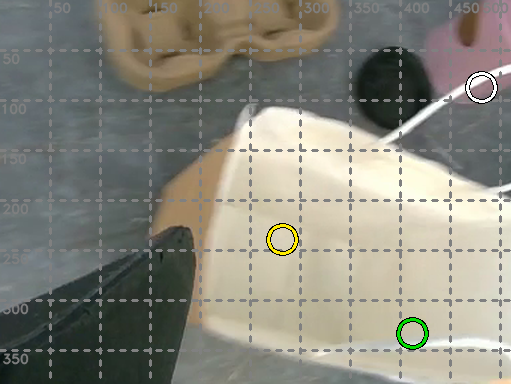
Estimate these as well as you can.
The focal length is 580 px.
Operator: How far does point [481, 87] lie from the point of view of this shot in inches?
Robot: 25
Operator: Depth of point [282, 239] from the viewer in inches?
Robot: 22
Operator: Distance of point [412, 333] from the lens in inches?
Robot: 18
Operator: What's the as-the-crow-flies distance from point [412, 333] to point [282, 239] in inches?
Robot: 6
